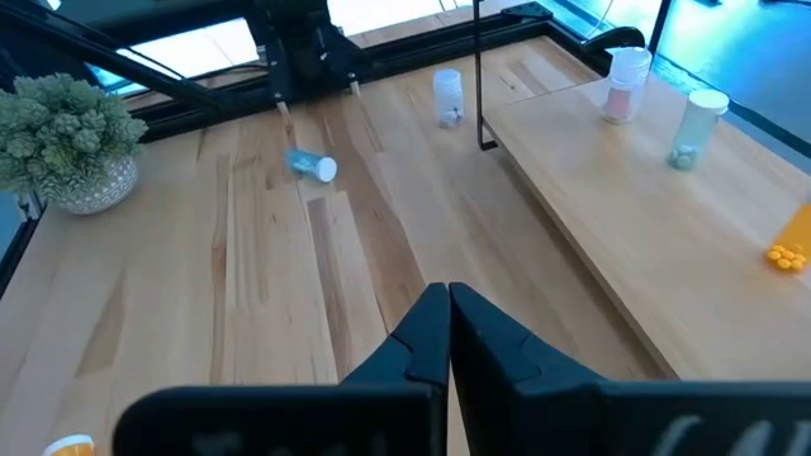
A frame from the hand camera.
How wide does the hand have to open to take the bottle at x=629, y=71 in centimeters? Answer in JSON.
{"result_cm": 3.1}
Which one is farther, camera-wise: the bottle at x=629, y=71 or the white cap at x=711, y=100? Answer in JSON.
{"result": "bottle"}
